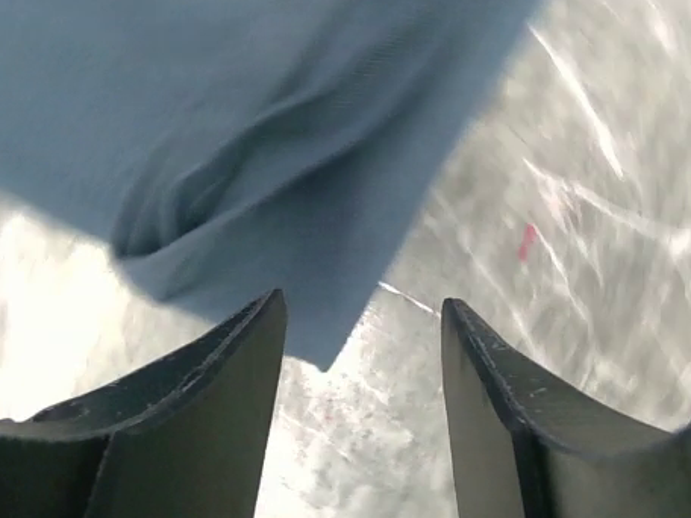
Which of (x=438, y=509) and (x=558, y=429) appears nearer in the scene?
(x=558, y=429)

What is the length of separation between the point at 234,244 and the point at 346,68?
8.0 cm

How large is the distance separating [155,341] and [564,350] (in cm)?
17.8

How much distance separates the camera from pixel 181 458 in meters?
0.080

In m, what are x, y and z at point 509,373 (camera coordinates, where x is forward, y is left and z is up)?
(0.094, -0.026, -0.018)

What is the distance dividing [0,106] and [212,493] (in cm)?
17.9

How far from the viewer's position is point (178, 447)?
7.9 cm

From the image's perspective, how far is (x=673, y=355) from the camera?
28.1 cm

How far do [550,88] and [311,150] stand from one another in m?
0.111

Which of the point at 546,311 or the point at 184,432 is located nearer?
the point at 184,432

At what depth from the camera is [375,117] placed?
0.749ft

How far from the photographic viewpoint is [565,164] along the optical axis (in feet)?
0.841

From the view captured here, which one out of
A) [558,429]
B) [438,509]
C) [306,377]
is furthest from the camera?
[438,509]

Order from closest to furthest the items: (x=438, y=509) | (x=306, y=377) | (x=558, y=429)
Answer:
1. (x=558, y=429)
2. (x=306, y=377)
3. (x=438, y=509)

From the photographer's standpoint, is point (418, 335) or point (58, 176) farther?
point (418, 335)

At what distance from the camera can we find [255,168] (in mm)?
219

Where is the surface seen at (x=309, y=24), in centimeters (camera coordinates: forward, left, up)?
(22.8, 1.4, 9.1)

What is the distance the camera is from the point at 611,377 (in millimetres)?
276

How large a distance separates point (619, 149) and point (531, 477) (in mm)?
239

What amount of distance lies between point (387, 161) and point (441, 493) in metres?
0.150

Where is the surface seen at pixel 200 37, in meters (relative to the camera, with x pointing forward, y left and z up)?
(0.221, 0.054, 0.083)

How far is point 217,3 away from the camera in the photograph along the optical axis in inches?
8.68

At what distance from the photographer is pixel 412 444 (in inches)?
10.29
